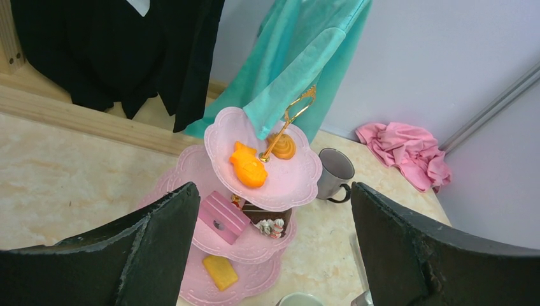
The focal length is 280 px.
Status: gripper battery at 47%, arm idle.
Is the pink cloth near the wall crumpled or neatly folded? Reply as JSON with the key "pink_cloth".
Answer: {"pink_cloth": "crumpled"}
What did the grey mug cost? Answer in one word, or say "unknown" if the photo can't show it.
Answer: Unknown
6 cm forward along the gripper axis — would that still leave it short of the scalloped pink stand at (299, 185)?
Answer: Yes
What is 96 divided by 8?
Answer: 96 divided by 8 is 12.
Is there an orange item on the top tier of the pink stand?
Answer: Yes, an orange item is sitting on the top tier.
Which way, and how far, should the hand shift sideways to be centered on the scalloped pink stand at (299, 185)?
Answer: Right 3.1 cm
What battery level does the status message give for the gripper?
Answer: The gripper battery is at 47%.
